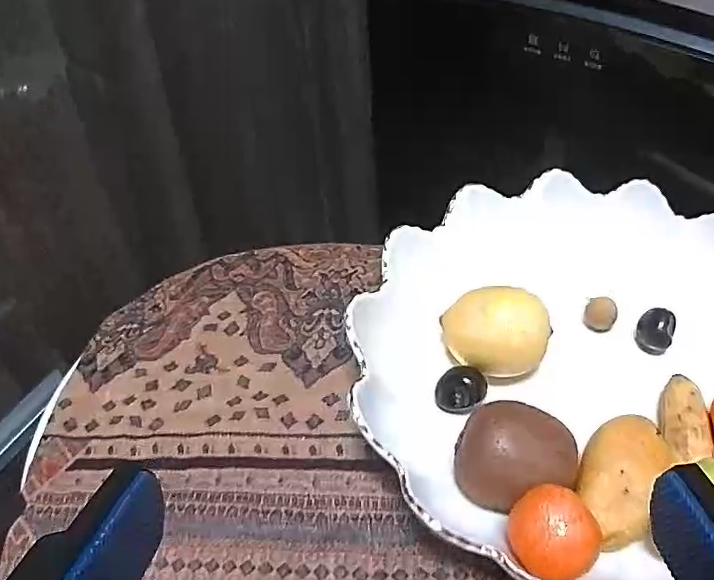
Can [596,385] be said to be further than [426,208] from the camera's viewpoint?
No

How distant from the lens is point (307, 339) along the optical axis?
1.337 ft

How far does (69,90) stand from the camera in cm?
38.7

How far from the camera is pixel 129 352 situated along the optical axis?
0.404 metres

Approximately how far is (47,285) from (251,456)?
0.222m

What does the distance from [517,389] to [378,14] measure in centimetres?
39.2

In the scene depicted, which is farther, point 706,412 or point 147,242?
point 147,242

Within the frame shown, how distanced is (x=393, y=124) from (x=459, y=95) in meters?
0.092

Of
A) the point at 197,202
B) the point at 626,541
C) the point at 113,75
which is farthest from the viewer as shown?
the point at 197,202

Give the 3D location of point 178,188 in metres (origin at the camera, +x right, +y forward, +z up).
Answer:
(-0.156, 0.515, 0.088)

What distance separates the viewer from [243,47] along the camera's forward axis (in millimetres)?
514

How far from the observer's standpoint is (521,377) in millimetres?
362

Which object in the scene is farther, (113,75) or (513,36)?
(513,36)

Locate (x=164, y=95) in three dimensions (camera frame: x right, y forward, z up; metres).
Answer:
(-0.157, 0.462, 0.156)

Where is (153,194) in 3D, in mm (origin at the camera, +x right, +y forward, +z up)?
(-172, 494, 80)

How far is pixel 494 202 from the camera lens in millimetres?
394

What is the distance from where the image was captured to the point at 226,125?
0.537 metres

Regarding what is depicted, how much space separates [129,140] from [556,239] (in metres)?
0.329

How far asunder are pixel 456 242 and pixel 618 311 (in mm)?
120

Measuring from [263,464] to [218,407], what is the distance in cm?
5.2

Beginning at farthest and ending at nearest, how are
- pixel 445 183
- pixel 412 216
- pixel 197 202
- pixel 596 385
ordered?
pixel 412 216 → pixel 445 183 → pixel 197 202 → pixel 596 385

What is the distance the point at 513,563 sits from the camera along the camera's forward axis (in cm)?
24.2

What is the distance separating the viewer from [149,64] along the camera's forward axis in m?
0.436
